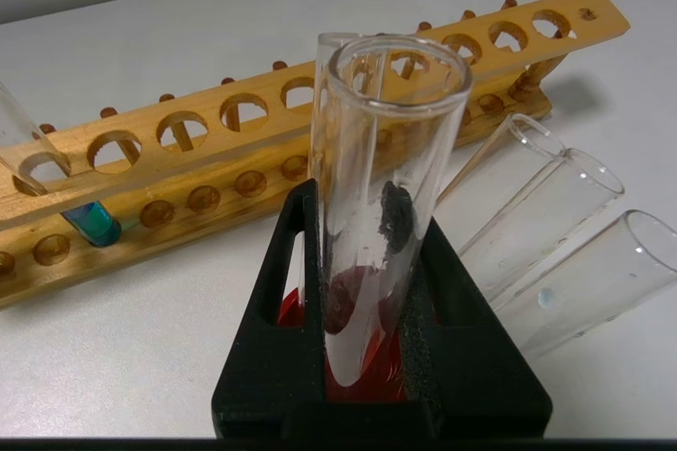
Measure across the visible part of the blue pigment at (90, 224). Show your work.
Physical size ≈ 1.8 cm
Edge pixels: (81, 234), (106, 210)
Size in the image = √((106 − 81)² + (234 − 210)²) = 35 px
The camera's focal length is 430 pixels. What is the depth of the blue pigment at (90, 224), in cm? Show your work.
Distance from the camera = focal length × physical size ÷ size in the image = 430 × 1.8 ÷ 35 = 22.1 cm
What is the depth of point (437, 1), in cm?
36.3
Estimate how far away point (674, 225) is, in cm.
28.9
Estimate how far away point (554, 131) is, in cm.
31.5
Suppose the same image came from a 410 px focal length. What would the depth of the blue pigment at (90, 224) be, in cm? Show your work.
Distance from the camera = focal length × physical size ÷ size in the image = 410 × 1.8 ÷ 35 = 21.1 cm
